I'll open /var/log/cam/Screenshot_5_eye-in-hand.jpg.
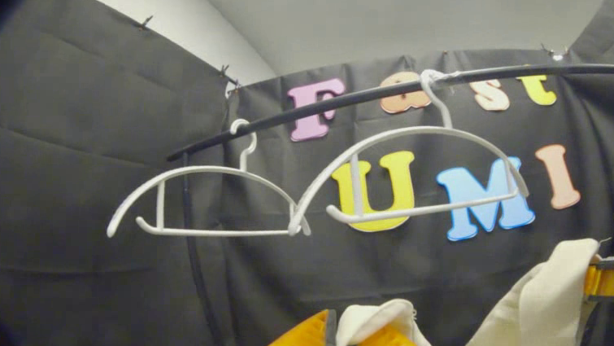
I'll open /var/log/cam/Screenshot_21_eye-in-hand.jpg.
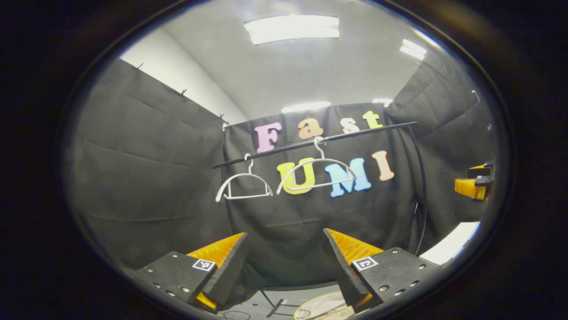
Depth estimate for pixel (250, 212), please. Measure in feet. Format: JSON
{"estimate_ft": 3.4}

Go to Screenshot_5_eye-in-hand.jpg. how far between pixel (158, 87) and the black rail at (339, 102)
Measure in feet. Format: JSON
{"estimate_ft": 3.1}

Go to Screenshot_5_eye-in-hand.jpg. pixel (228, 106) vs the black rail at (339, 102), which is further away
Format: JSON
{"estimate": "pixel (228, 106)"}

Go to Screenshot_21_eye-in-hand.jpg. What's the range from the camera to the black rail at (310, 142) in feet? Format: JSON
{"estimate_ft": 1.7}

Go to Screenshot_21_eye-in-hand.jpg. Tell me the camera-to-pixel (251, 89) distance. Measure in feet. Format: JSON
{"estimate_ft": 7.7}

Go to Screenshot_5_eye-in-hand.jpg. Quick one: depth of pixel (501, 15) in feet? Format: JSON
{"estimate_ft": 5.1}

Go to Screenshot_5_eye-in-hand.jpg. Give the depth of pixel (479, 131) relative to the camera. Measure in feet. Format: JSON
{"estimate_ft": 2.8}

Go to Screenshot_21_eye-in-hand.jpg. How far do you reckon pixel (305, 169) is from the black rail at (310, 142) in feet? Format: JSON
{"estimate_ft": 2.1}

